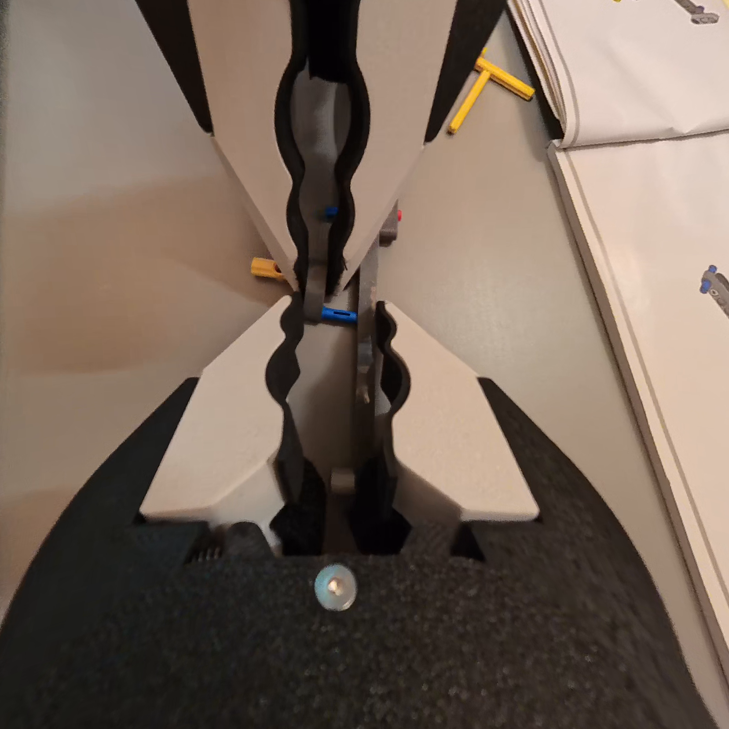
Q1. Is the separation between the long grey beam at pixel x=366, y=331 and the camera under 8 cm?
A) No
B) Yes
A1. A

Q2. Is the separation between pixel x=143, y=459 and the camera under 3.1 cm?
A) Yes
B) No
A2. B

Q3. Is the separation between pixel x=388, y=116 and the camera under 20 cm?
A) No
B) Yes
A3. B

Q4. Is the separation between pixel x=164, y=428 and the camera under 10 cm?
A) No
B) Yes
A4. B

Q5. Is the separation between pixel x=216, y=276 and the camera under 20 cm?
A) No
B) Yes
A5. B

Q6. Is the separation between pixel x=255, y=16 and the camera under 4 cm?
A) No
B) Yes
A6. A

